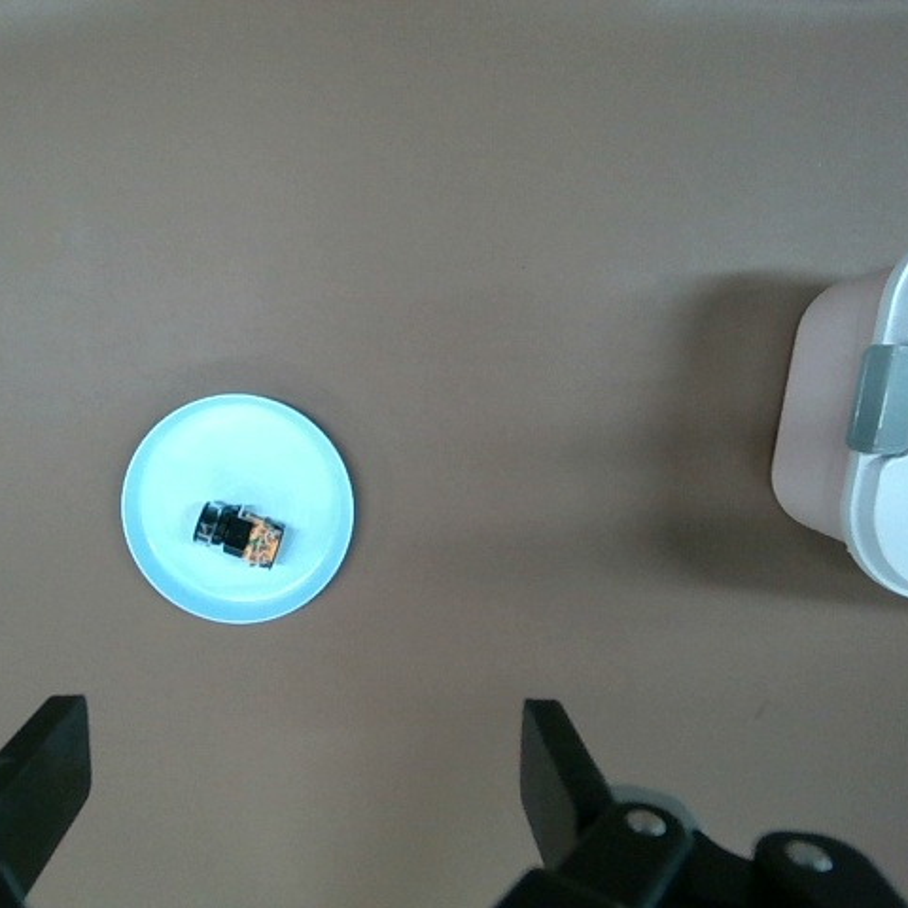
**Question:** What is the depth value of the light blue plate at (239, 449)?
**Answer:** 0.594 meters

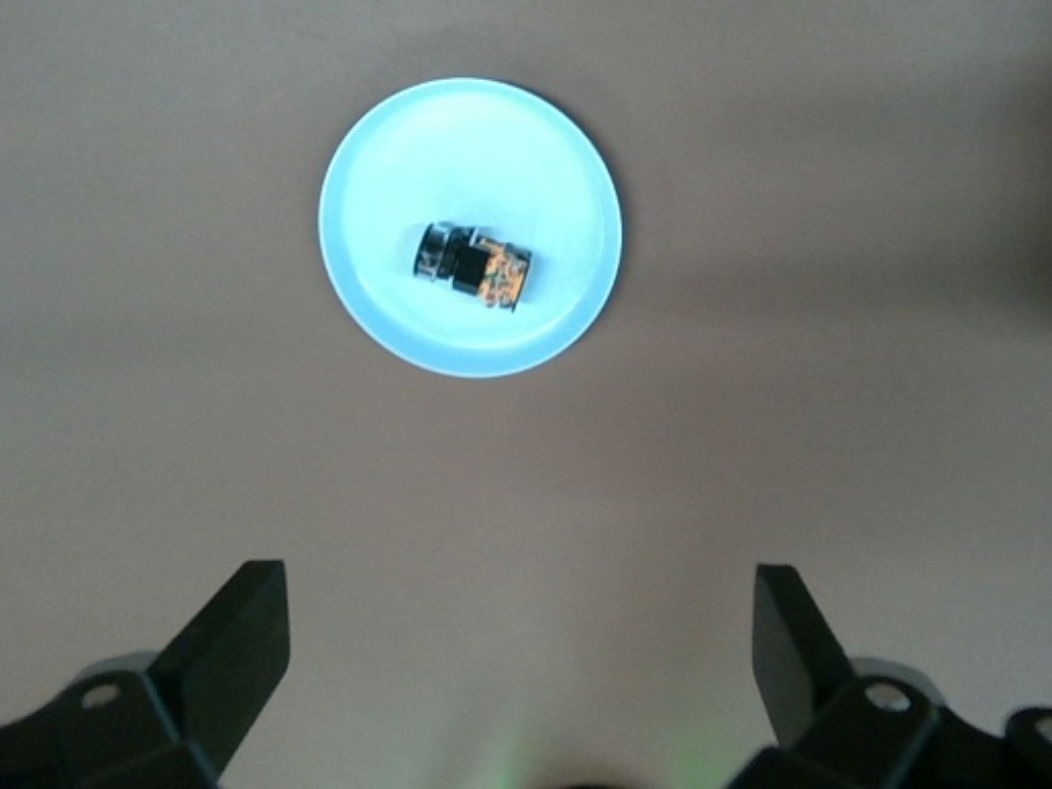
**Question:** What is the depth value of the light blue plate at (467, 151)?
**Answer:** 0.480 meters

